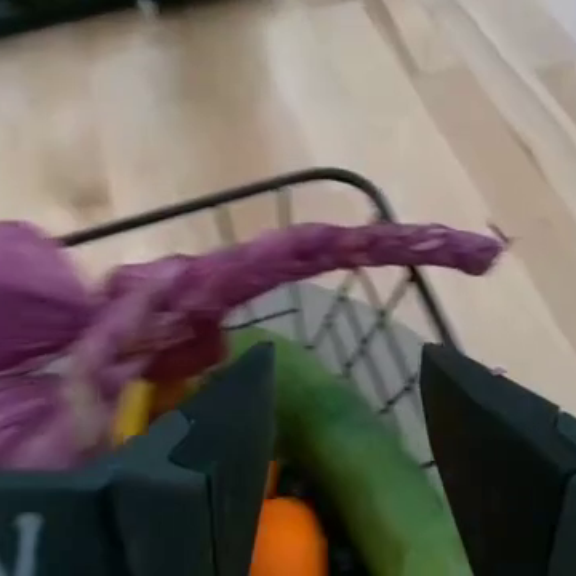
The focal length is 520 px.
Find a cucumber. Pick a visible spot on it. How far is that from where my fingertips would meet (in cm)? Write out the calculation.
Where the fingertips would meet: pixel (352, 373), depth: about 10.9 cm
Cucumber: pixel (352, 456), depth: about 19.4 cm
Ahead = object depth - fingertip depth = 19.4 - 10.9 = 8.5 cm
Right of the fingertips: about 0.9 cm
Down from the fingertips: about 4.6 cm
Straight-line distance = sqrt(ahead^2 + right^2 + down^2) = sqrt(8.5^2 + 0.9^2 + 4.6^2) = 9.7 cm
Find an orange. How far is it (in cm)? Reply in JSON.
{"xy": [290, 536], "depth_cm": 16.7}
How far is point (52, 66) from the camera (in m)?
0.45
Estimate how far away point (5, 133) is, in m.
0.41
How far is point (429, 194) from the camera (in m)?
0.37
